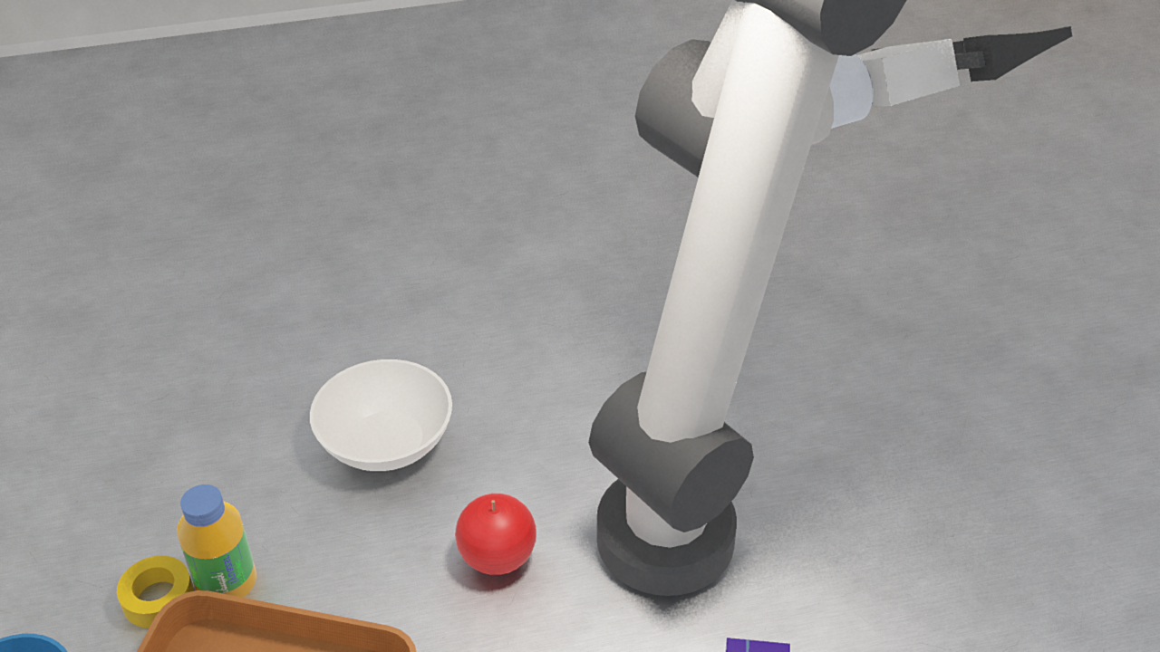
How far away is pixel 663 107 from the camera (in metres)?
0.93

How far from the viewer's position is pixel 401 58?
1.63 meters

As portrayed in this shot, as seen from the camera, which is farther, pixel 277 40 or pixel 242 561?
pixel 277 40

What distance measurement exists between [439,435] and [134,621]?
27.8 centimetres

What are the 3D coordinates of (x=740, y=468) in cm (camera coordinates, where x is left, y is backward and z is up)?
(-12.0, -100.4, -10.6)

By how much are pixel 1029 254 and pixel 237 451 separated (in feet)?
2.59

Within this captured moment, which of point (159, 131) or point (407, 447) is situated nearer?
point (407, 447)

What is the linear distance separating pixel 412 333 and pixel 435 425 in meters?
0.14

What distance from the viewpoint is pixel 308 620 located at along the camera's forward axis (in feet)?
3.30

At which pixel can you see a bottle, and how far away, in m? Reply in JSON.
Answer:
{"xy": [215, 543], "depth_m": 1.004}

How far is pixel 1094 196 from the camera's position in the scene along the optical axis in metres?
1.42

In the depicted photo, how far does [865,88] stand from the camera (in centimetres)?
95.5

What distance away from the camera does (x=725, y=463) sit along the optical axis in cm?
98.3

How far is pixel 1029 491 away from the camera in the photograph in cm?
112.7

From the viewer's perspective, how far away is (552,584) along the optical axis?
3.483 ft

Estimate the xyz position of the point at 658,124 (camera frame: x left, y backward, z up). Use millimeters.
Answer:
(-54, -936, 140)

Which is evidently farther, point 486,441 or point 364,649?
point 486,441

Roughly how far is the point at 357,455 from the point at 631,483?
0.28m
